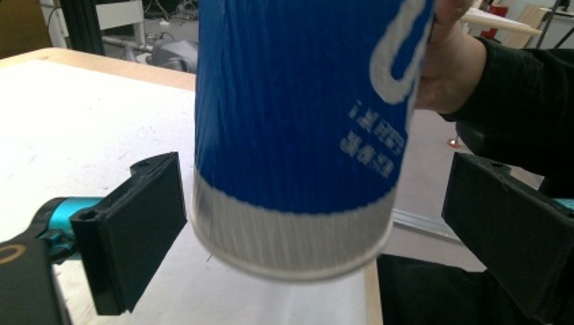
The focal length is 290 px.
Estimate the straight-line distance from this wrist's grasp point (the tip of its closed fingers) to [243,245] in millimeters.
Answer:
49

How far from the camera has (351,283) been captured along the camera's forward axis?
21.0cm

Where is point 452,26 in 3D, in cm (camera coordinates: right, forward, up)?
(9.0, 15.8, 7.4)

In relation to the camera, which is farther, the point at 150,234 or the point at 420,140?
the point at 420,140

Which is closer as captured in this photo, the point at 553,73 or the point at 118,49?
the point at 553,73

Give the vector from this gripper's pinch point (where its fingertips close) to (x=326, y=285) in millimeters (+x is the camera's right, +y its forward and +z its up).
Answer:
(18, 93, -79)

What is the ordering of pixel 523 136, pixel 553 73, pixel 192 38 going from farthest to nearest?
1. pixel 192 38
2. pixel 523 136
3. pixel 553 73

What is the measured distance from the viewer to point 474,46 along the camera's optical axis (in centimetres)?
20.3

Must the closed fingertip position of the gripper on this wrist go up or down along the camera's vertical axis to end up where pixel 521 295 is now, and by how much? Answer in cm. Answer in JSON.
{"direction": "down", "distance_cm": 3.1}

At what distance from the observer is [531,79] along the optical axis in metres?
0.226

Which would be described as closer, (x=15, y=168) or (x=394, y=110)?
(x=394, y=110)

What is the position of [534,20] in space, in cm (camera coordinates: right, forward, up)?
(222.2, 262.9, 127.3)

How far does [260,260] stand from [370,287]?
0.552 ft

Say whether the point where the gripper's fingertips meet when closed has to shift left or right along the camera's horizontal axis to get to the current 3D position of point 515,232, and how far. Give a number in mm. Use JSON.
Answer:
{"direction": "right", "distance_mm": 57}

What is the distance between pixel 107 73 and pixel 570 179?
24.36 inches

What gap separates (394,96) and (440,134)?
220.9 centimetres

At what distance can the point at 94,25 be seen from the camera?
1.110 metres

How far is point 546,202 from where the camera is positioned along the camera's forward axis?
7.8cm

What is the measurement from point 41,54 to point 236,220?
2.076ft

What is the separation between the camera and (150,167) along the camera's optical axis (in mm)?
100

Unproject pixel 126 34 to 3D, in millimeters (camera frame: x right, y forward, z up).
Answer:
(-1389, 2519, 1105)

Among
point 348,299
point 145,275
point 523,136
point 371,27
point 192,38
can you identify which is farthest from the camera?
point 192,38

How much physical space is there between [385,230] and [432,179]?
1.647 metres

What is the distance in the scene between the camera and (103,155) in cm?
28.8

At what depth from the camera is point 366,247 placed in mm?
74

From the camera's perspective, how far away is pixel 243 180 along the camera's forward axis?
0.064 metres

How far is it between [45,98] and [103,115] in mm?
86
